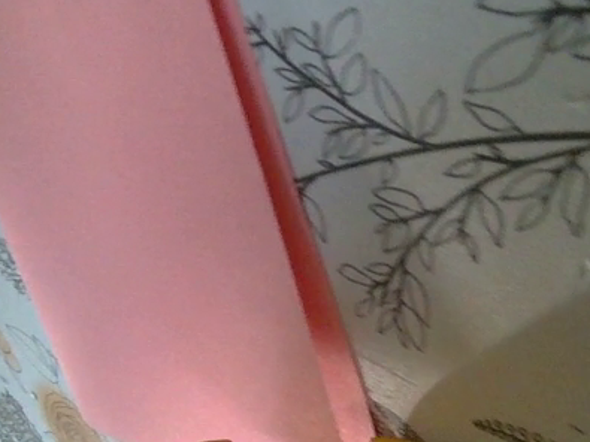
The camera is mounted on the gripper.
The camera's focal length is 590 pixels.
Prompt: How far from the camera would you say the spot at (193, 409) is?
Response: 12.5 cm

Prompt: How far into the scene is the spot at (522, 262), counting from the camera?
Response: 6.5 cm

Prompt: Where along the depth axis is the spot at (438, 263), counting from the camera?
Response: 7.2 cm

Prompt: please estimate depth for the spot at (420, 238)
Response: 7.2 cm

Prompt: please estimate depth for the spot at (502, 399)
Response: 7.3 cm

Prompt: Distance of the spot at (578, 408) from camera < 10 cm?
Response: yes

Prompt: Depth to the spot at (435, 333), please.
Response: 7.6 cm

